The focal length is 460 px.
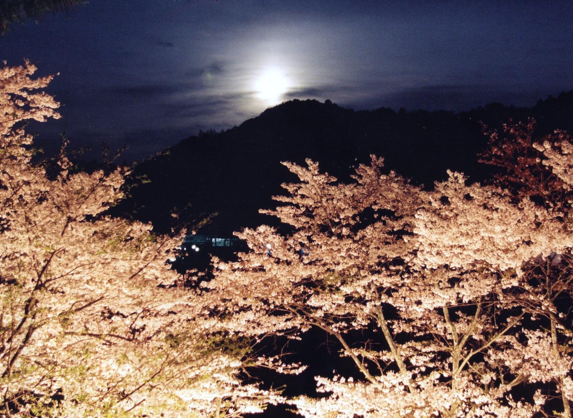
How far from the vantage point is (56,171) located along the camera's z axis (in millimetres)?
7341

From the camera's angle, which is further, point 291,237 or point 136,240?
point 291,237

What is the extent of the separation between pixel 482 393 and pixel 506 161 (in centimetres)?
556

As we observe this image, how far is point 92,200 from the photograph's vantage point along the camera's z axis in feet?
20.6

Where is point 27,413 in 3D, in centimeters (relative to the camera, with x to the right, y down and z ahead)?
(-433, 342, 787)

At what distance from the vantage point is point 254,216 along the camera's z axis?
2614cm

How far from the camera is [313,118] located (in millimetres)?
36477

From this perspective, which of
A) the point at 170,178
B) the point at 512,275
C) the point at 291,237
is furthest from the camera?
the point at 170,178

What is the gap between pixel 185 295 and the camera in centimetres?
811

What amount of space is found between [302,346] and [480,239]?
9239mm

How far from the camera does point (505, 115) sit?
30.0 meters

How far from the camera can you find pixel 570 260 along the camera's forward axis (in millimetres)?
6759

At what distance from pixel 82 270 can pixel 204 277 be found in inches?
620

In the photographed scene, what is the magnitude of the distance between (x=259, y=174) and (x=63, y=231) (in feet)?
82.4

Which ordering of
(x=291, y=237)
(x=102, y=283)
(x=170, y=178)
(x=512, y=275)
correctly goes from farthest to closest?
(x=170, y=178) → (x=291, y=237) → (x=512, y=275) → (x=102, y=283)

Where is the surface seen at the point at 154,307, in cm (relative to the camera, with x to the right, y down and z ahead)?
(-211, 158, 747)

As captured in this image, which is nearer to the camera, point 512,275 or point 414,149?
point 512,275

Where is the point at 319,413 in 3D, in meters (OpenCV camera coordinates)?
(0.60, 3.62, 8.16)

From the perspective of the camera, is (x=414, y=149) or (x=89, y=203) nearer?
(x=89, y=203)

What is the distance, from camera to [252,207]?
2740 cm

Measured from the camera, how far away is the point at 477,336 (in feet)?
26.2

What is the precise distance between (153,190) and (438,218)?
2302 cm

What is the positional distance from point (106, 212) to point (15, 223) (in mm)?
9117
